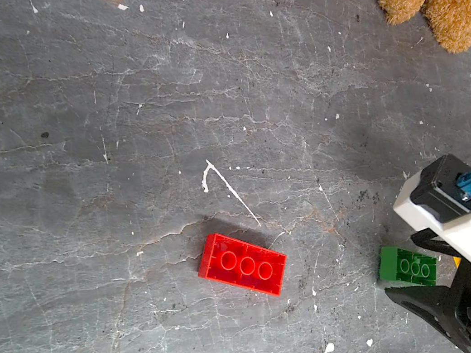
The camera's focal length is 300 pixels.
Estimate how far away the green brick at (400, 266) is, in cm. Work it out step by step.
Actual size ≈ 6.1 cm
Endpoints: (380, 265), (436, 269)
Size in pixels = √((436 - 380)² + (269 - 265)²) = 56 px
Distance from the camera = focal length × actual size / size in pixels = 300 × 6.1 / 56 = 32.7 cm
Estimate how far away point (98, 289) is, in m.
0.206
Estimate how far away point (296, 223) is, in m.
0.281
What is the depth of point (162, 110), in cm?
23.7
